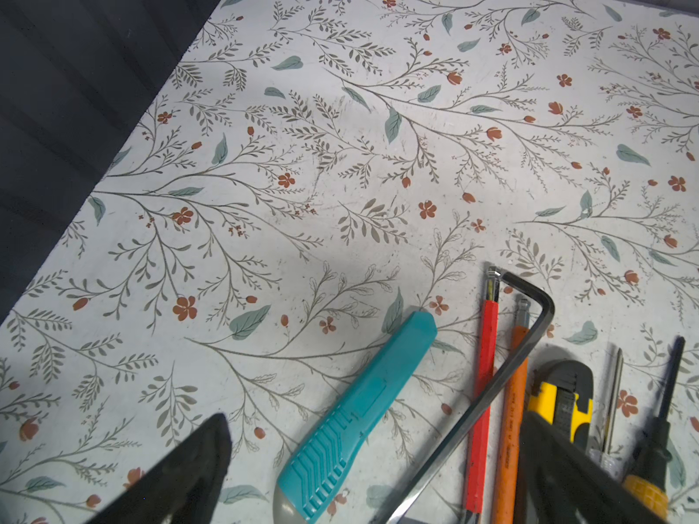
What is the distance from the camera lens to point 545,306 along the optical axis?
0.664 ft

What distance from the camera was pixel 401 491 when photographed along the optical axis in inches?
7.54

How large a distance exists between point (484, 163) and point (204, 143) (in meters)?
0.263

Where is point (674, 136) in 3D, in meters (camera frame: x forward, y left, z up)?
(0.264, -0.322, 0.116)

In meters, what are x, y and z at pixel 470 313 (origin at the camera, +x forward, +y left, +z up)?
(0.224, -0.095, -0.038)

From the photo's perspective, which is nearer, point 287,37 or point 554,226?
point 554,226

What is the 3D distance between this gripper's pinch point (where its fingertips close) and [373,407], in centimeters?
11.1

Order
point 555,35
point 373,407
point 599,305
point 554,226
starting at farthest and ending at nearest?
point 555,35, point 554,226, point 599,305, point 373,407

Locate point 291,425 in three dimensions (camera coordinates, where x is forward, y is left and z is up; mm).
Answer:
(209, 39, -106)

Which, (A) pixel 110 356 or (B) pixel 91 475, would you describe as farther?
(A) pixel 110 356

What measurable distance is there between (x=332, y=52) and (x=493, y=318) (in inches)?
11.83

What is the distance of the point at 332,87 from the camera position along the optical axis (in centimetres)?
30.5

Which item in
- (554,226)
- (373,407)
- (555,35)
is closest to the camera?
(373,407)

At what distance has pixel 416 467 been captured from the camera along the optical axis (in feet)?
0.639

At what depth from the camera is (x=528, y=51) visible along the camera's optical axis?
309 mm

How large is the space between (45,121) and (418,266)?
34.0 cm

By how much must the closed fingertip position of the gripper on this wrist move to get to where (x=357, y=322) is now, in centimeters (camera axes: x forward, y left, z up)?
(13.4, 0.0, 0.8)

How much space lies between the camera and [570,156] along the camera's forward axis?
10.38 inches

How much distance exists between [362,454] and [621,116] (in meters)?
0.379

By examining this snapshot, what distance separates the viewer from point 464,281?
23.2cm

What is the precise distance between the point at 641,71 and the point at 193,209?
475 millimetres

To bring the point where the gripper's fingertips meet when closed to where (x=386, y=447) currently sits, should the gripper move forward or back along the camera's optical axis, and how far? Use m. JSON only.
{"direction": "forward", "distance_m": 0.106}

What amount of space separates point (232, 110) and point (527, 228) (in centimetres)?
29.6

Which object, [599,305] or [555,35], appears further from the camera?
[555,35]

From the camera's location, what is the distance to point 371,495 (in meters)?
0.192

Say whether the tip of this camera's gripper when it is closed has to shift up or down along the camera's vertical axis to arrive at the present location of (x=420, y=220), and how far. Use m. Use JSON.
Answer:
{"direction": "up", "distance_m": 0.084}

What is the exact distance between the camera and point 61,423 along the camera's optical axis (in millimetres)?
218
